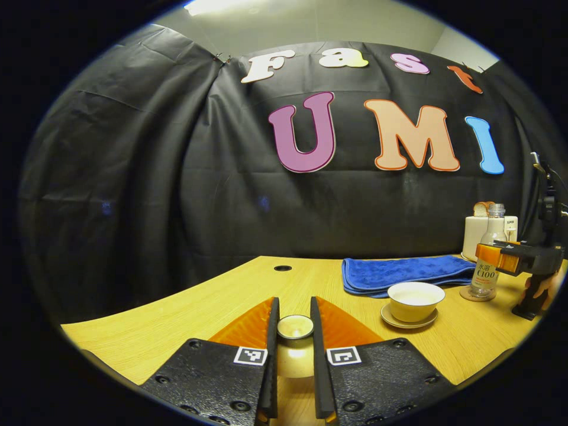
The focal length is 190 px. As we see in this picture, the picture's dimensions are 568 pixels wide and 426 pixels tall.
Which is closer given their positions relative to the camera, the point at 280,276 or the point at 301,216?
the point at 280,276

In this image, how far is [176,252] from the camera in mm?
575

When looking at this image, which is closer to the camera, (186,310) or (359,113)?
(186,310)

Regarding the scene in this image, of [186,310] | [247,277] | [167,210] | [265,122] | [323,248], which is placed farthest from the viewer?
[265,122]

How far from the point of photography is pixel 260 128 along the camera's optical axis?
71.0 cm

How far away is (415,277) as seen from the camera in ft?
0.969

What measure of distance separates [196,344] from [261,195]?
660 millimetres

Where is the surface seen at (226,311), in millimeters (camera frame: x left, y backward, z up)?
(98, -263, -182)

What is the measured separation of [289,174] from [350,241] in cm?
34.4

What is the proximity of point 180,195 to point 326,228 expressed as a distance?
527mm

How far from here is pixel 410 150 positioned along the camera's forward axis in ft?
1.632

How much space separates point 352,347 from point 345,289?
321 mm

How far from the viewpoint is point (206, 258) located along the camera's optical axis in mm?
636

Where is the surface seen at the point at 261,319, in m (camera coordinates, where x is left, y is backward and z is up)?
(0.017, -0.108, -0.080)

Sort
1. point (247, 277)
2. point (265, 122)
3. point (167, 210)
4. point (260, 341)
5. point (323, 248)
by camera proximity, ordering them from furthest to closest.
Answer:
1. point (265, 122)
2. point (323, 248)
3. point (167, 210)
4. point (247, 277)
5. point (260, 341)

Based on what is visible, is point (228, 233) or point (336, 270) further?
point (228, 233)

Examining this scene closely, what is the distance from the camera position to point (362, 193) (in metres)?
0.583

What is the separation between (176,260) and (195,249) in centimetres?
8.8

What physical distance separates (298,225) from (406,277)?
42.1cm

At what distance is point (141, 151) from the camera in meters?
0.462

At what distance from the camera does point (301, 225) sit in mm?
662

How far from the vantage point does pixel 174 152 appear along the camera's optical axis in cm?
56.0

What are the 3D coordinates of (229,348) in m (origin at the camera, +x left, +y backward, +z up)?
(0.027, -0.063, -0.070)
